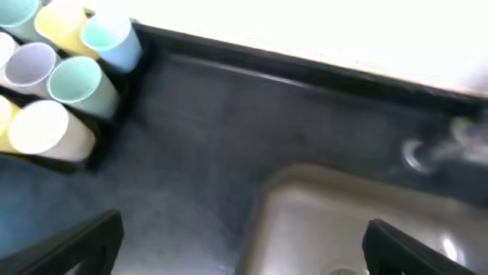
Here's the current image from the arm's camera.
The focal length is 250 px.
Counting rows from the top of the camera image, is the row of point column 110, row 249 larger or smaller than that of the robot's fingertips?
The row number is larger for point column 110, row 249.
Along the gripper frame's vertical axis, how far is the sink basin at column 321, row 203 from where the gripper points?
The gripper should go 18.6 cm down.
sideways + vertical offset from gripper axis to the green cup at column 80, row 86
The sideways and vertical offset from the gripper's axis to the green cup at column 80, row 86 is 25.2 cm to the left and 3.3 cm down.
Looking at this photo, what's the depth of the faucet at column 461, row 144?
That's 32.9 cm.
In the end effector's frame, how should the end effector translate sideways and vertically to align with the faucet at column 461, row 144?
The in-plane displacement from the gripper axis to the faucet at column 461, row 144 amounts to 28.6 cm to the right and 8.8 cm down.
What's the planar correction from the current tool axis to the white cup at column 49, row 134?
The gripper should go 26.3 cm to the left and 7.8 cm down.
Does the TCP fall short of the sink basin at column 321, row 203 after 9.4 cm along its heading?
yes
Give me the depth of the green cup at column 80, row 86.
Looks like 37.6 cm.
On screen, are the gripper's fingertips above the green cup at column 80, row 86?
No.
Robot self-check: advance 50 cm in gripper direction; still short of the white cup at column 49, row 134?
no
